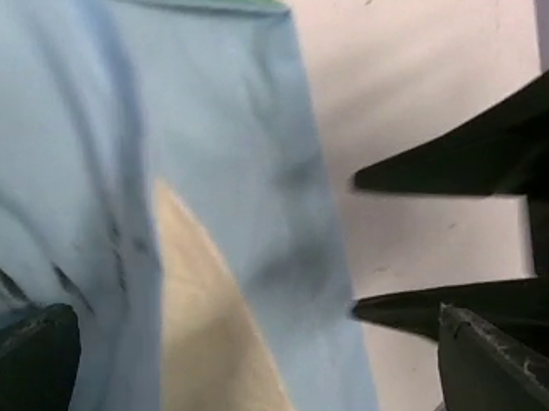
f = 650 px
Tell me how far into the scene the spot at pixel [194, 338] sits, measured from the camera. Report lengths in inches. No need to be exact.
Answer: 8 in
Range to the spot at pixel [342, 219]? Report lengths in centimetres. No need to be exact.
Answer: 38 cm
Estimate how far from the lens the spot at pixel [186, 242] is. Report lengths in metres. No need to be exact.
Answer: 0.20 m
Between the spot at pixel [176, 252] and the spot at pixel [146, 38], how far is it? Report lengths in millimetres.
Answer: 126 mm
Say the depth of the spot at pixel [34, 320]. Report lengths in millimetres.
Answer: 129 mm
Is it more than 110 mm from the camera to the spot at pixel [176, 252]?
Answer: yes
